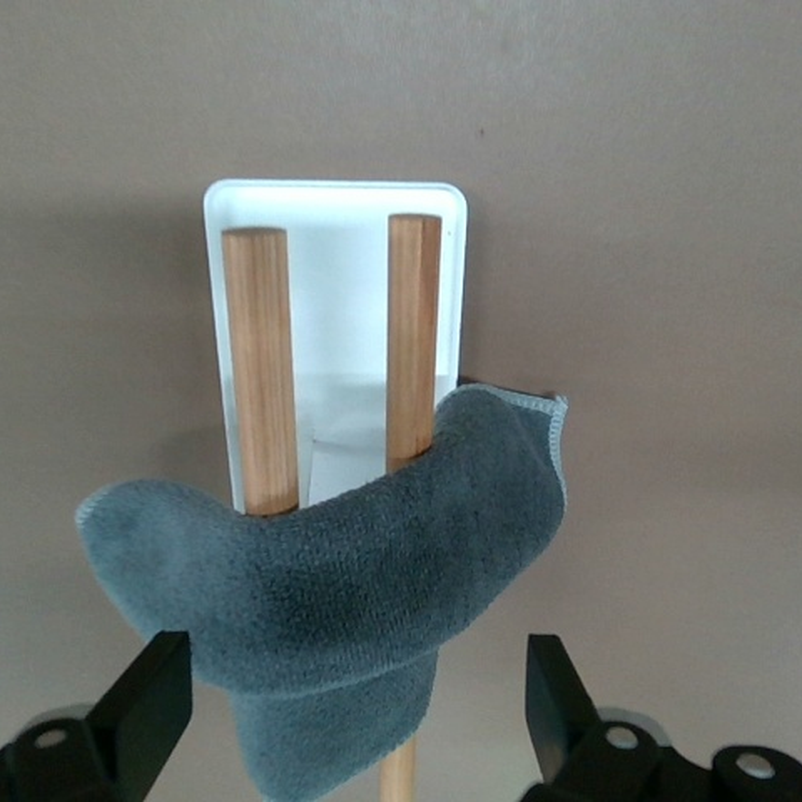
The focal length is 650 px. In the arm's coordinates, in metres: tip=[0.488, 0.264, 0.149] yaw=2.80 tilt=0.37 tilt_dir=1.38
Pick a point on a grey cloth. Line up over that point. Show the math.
Grey cloth: pixel (316, 610)
Spot straight below the gripper: (359, 610)
Gap right in the image ~ -0.012 m
Gap up in the image ~ 0.003 m
Image right, in the arm's axes = (cos(yaw), sin(yaw)) = (cos(2.80), sin(2.80)) = (-0.942, 0.335)
Image up, in the arm's axes = (-sin(yaw), cos(yaw)) = (-0.335, -0.942)
Move = gap right * image right + gap up * image up = -0.012 * (-0.942, 0.335) + 0.003 * (-0.335, -0.942) = (0.010, -0.007) m
Target = tip + move = (0.488, 0.264) + (0.010, -0.007) = (0.498, 0.257) m
Distance to move = sqrt(0.010**2 + (-0.007)**2) = 0.012 m
Lined up to begin with (within 0.02 m)? 0.012 < 0.02, so yes
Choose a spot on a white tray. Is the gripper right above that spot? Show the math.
White tray: pixel (335, 221)
Spot straight below the gripper: (359, 610)
Gap right in the image ~ -0.005 m
Gap up in the image ~ 0.081 m
Image right, in the arm's axes = (cos(yaw), sin(yaw)) = (cos(2.80), sin(2.80)) = (-0.942, 0.335)
Image up, in the arm's axes = (-sin(yaw), cos(yaw)) = (-0.335, -0.942)
Move = gap right * image right + gap up * image up = -0.005 * (-0.942, 0.335) + 0.081 * (-0.335, -0.942) = (-0.022, -0.078) m
Target = tip + move = (0.488, 0.264) + (-0.022, -0.078) = (0.466, 0.186) m
Distance to move = sqrt((-0.022)**2 + (-0.078)**2) = 0.081 m
Lined up (within 0.02 m)? 0.081 >= 0.02, so no
